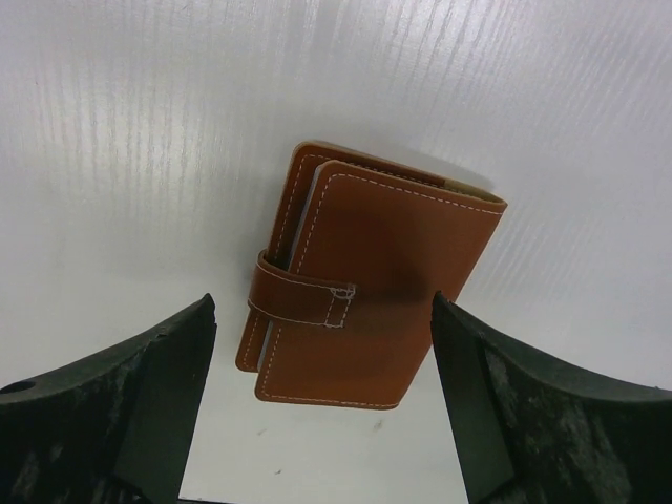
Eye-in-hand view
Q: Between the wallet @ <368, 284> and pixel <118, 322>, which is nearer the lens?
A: The wallet @ <368, 284> is nearer the lens.
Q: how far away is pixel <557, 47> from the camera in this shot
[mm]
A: Depth: 135 millimetres.
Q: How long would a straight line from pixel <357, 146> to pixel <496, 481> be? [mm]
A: Looks like 108 millimetres.
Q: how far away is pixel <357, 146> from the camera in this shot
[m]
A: Its depth is about 0.146 metres.
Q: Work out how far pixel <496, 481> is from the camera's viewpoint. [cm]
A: Somewhere near 9.0 centimetres.
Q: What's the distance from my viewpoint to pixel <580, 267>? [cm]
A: It's about 17.8 centimetres away.
